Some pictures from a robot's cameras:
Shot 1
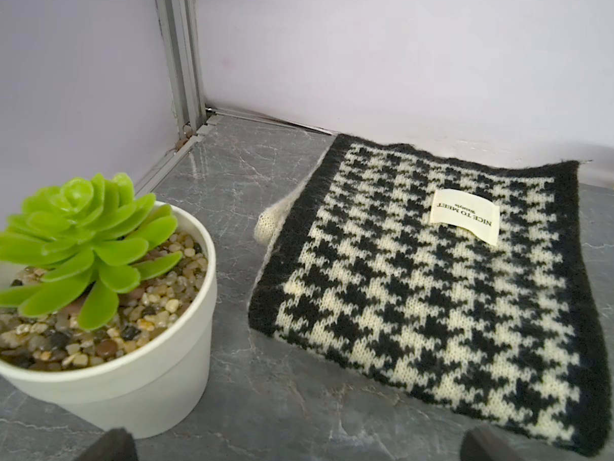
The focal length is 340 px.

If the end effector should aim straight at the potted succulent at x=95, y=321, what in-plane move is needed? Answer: left 2.8 inches / up 0.4 inches
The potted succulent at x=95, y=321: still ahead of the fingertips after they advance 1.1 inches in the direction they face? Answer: yes
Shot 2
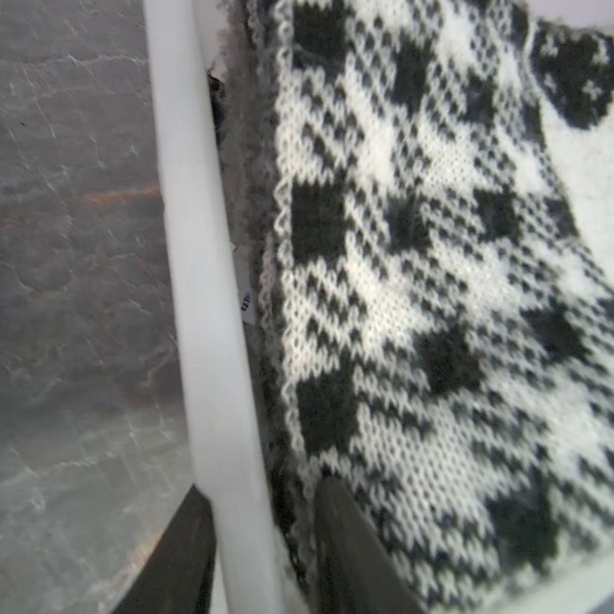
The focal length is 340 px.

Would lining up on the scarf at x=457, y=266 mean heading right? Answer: yes
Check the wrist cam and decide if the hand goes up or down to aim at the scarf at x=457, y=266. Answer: up
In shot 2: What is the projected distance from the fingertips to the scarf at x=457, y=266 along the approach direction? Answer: 2.2 inches
